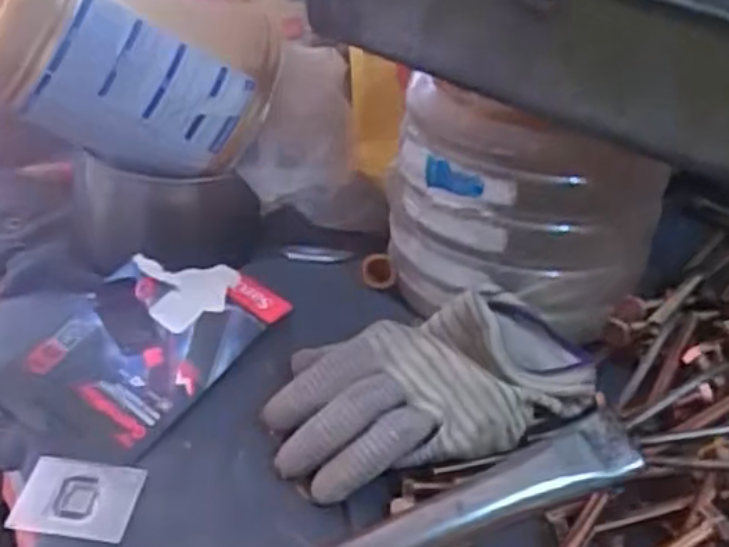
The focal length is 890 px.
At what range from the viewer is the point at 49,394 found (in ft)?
1.612

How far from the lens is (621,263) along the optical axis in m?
0.527

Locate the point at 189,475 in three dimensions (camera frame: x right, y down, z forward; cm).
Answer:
(-9.0, 10.4, 45.8)

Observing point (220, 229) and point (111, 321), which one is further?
point (220, 229)

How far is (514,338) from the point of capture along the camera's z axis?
1.650 feet

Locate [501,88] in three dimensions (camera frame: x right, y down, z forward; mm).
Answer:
(70, -94, 452)

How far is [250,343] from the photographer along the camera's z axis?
51.3 centimetres

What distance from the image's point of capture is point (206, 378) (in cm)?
49.7

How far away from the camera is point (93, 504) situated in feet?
1.443

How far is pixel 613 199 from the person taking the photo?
1.651 feet

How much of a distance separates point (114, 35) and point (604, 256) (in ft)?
1.014

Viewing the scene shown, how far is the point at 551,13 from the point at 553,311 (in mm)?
192

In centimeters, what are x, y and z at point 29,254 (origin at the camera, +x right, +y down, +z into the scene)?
(-24.1, -1.3, 62.8)

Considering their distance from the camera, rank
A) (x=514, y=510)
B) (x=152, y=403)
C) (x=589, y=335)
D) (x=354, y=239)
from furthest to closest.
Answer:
(x=354, y=239)
(x=589, y=335)
(x=152, y=403)
(x=514, y=510)

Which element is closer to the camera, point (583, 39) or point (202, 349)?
point (583, 39)

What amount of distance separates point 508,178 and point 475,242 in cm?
4.2

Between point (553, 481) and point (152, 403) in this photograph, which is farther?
point (152, 403)

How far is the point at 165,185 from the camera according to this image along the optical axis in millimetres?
567

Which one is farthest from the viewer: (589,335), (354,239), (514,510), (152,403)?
(354,239)

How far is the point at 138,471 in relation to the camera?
46.0cm

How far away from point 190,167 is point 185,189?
0.020 m

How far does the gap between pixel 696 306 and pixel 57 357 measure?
1.296ft
